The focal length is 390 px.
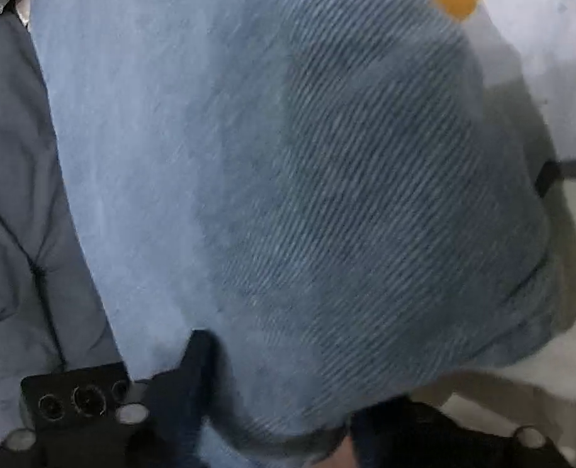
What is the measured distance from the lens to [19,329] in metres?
0.56

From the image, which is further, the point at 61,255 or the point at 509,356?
the point at 61,255

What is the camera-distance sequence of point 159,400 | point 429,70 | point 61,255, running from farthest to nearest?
point 61,255, point 159,400, point 429,70

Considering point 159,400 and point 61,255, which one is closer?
point 159,400

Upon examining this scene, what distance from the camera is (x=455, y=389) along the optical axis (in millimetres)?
120

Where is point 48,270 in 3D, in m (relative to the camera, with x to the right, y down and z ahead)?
(-0.426, 0.065, 0.592)

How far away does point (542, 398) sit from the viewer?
86mm

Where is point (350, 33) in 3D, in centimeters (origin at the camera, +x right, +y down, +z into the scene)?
(1.1, -3.4, 5.9)

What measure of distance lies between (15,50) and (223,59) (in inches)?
24.06

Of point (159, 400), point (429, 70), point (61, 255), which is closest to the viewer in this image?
point (429, 70)

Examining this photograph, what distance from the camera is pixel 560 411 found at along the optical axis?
80 mm

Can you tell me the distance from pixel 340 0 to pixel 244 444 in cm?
11.2

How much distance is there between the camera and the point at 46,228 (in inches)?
22.37

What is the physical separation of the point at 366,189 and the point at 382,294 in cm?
1.9

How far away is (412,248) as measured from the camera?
6.3cm

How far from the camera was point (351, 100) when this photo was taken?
6.1 cm

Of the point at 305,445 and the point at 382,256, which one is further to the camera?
the point at 305,445

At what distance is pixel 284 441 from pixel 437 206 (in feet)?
0.24

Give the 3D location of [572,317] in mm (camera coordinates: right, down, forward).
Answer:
(69, 20, 73)

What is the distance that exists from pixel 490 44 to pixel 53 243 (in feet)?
2.25

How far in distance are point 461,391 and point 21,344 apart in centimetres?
72.0

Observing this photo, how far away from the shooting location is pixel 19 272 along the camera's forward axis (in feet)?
1.84

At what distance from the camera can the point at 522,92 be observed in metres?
0.07
